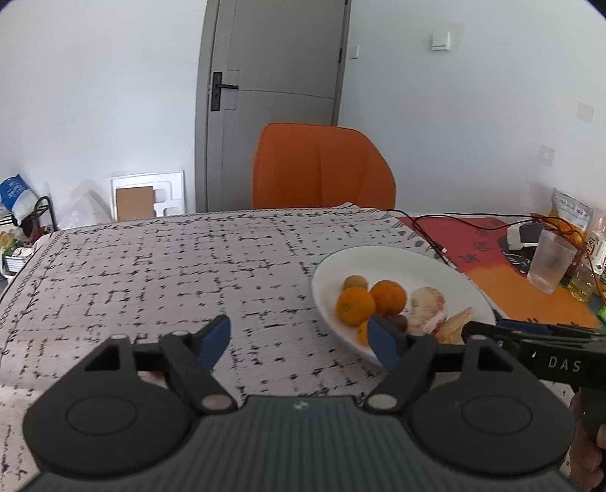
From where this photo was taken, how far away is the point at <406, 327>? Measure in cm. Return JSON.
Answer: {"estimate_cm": 25.9}
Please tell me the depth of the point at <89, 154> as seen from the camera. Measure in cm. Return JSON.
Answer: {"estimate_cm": 126.1}
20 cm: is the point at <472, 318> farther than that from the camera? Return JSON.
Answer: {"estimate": true}
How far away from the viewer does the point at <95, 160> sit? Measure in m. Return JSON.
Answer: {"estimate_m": 1.293}
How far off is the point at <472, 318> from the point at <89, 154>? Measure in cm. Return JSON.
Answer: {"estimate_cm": 188.5}
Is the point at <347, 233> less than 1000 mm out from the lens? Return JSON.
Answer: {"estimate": true}
